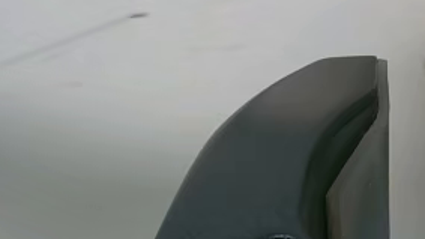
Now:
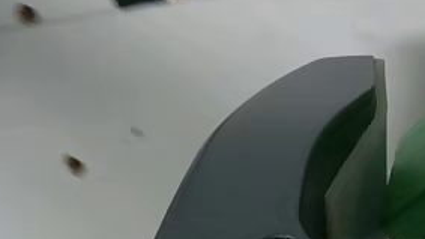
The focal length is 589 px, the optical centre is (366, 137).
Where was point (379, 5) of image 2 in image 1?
[75, 62]
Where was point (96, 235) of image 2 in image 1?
out of view
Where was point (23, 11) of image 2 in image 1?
out of view
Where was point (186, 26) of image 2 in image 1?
out of view
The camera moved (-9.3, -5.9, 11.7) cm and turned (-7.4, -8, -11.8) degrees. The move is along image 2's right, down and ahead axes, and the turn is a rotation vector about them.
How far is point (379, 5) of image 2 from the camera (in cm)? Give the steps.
Match in image 1: (75, 62)
Lens distortion: small
With the camera's turn undone = (75, 62) rotated by (7.4, 8, 11.8) degrees = (192, -59)
Shift in x = 192 - 379 = -187 px
Pixels from centre = 192 - 366 = -174 px
Depth = (focal length * move right - pixels from centre * move ahead) / shift = (589 * (-9.3) - (-174) * 11.7) / (-187) = (-5477.7 - (-2035.8)) / (-187) = -3441.9 / (-187) = 18.4 cm
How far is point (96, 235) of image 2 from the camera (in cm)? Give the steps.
Match in image 1: out of view, so can't triangulate
Depth by eye: about 27.4 cm
